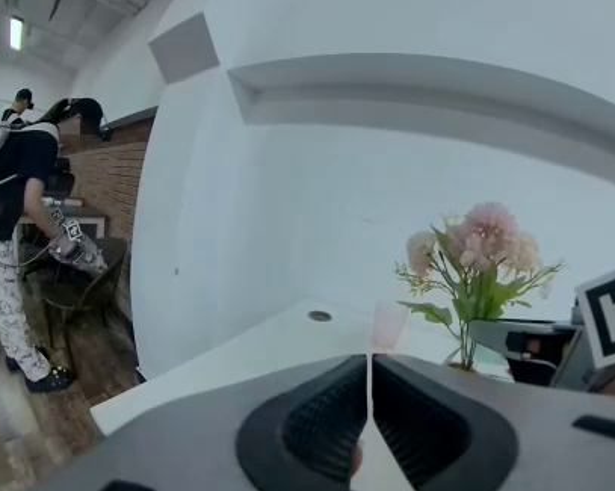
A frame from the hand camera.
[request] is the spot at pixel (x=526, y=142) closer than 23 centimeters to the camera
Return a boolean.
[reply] False
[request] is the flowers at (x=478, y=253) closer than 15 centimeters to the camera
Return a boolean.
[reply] False
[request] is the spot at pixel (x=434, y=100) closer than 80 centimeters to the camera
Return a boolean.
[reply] True
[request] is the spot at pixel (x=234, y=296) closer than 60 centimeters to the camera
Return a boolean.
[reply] False
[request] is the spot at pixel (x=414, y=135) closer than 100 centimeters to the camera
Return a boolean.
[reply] True
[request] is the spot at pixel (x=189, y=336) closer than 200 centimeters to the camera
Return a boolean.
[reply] True
